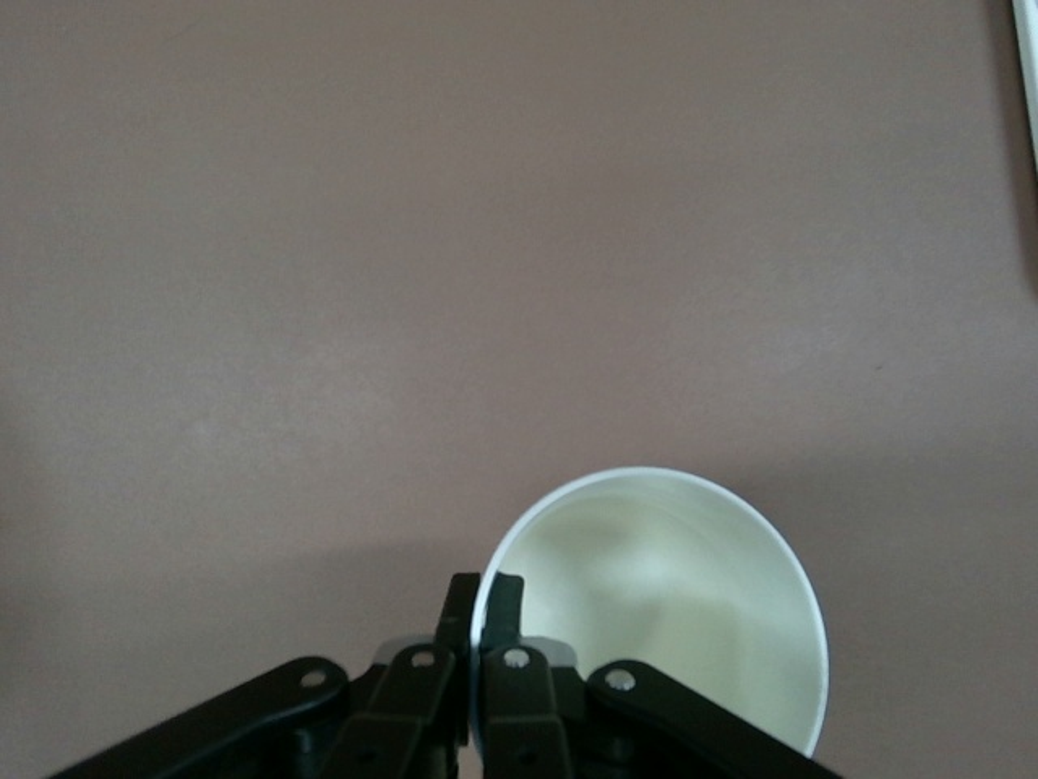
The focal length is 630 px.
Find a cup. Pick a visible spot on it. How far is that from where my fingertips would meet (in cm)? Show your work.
Where the fingertips would meet: pixel (484, 634), depth ≈ 16.4 cm
Cup: pixel (681, 615), depth ≈ 19.2 cm
Forward = object depth - fingertip depth = 19.2 - 16.4 = 2.8 cm
Right of the fingertips ≈ 5.9 cm
Down from the fingertips ≈ 0.5 cm
Distance = sqrt(forward^2 + right^2 + down^2) = sqrt(2.8^2 + 5.9^2 + 0.5^2) = 6.5 cm
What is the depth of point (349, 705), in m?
0.112
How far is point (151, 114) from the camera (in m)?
0.316
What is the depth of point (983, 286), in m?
0.327
